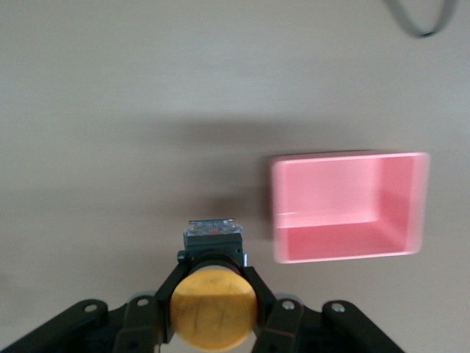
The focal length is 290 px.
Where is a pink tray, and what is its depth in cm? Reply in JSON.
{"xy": [345, 205], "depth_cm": 35.9}
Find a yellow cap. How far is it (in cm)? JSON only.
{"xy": [213, 305], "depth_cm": 12.0}
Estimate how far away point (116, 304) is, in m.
0.376
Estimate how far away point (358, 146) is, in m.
0.343
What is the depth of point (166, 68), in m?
0.313
